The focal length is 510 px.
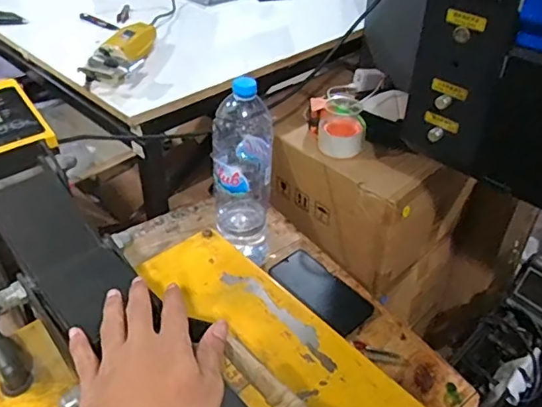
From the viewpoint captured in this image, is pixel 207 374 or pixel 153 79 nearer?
pixel 207 374

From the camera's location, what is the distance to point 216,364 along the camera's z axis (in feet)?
1.292

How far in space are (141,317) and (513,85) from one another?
0.501 m

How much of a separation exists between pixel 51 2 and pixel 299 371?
40.91 inches

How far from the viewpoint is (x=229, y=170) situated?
714 millimetres

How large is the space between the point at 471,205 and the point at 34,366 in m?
0.914

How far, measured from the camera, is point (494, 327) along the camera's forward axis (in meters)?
1.041

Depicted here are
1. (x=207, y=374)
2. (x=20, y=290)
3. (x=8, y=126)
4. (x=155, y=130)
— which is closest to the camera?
(x=207, y=374)

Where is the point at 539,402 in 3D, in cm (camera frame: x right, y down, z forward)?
(51.4, 38.0, 97.1)

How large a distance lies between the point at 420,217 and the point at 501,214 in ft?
1.080

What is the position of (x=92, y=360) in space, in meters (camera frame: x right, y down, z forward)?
(-0.130, 0.115, 0.394)

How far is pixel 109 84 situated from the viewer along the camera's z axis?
862 mm

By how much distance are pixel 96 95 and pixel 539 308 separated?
0.931 metres

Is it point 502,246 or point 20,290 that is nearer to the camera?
point 20,290

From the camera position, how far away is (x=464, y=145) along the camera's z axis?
0.685 m

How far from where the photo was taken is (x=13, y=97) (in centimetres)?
61.6

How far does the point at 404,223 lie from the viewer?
878 mm

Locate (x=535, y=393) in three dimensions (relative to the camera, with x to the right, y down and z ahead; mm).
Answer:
(505, 362, 971)

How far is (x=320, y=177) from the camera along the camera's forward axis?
3.080ft

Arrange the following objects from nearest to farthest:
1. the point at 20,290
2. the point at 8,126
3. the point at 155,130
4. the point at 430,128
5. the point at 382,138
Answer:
1. the point at 20,290
2. the point at 8,126
3. the point at 430,128
4. the point at 155,130
5. the point at 382,138

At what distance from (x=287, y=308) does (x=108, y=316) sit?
0.210m

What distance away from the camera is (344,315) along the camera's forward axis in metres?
0.781

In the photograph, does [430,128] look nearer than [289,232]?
Yes
